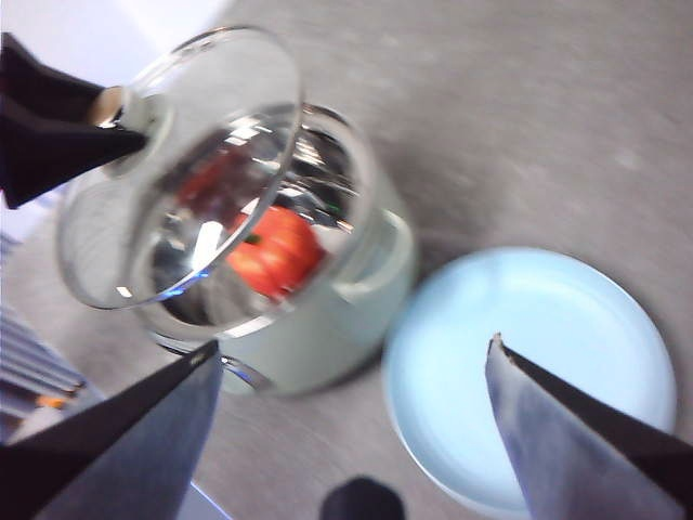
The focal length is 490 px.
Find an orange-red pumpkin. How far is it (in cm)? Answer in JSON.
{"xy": [277, 250], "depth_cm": 40.8}
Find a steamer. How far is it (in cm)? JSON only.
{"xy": [325, 314], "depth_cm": 35.1}
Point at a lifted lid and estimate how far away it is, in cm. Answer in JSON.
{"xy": [185, 163], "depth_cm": 43.7}
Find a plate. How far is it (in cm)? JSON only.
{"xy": [552, 325], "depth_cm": 38.8}
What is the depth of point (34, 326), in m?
0.649
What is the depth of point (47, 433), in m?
0.082
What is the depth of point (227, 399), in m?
0.473
